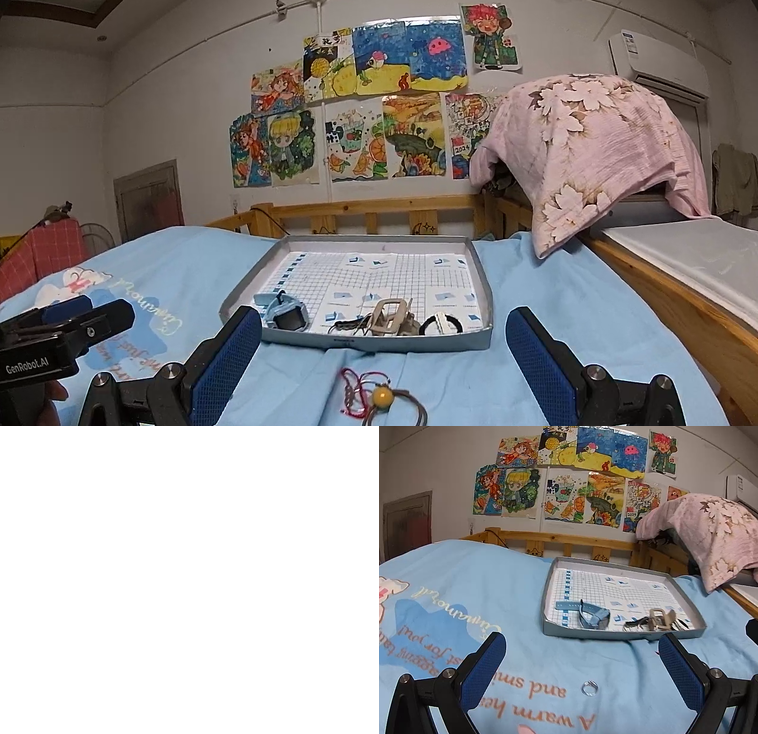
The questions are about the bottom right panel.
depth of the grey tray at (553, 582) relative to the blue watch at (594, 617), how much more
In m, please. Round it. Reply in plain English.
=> I'd say 0.13 metres.
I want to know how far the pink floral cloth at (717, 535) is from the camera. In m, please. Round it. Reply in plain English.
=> 0.44 metres from the camera.
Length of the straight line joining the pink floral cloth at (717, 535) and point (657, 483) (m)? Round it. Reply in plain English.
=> Around 0.83 metres.
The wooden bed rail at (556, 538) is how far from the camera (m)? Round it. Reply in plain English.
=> Roughly 1.19 metres.
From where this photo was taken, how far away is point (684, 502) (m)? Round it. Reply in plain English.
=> About 0.60 metres.
